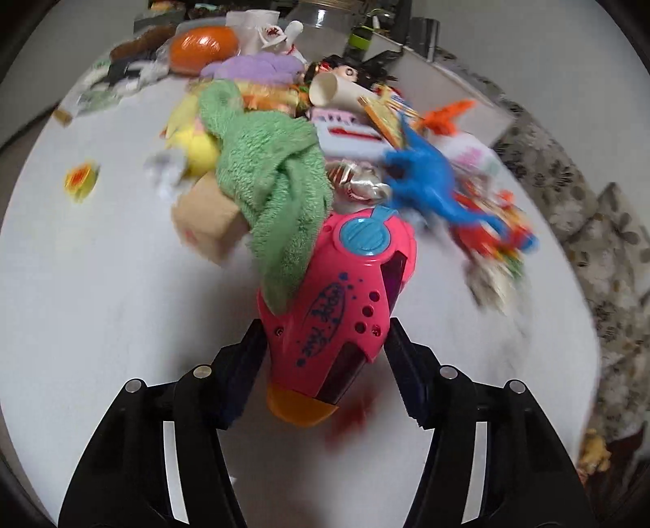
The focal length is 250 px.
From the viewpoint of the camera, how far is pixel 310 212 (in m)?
0.108

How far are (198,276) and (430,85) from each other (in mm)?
354

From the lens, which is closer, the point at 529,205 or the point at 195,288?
the point at 195,288

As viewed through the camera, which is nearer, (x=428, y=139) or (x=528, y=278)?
(x=428, y=139)

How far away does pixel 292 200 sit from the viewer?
0.106 m

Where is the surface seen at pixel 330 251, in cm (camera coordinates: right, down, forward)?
(0.2, -0.6, 11.5)

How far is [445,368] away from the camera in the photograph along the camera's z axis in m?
0.075

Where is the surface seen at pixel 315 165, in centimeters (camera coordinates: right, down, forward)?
(-0.5, -4.7, 11.2)

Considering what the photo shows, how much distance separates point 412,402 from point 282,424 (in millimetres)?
79

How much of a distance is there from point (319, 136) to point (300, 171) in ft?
0.308

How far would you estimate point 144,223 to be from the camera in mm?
142

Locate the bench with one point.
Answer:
(102,284)

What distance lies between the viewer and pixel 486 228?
188 millimetres

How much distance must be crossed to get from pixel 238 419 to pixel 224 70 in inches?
11.87

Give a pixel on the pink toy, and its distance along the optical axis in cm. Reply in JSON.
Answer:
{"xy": [341, 301], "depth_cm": 10.4}

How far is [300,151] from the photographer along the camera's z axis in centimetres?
10.8

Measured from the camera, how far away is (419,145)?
181mm

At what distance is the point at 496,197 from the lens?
0.193 metres

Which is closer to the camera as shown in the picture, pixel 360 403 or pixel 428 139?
pixel 360 403
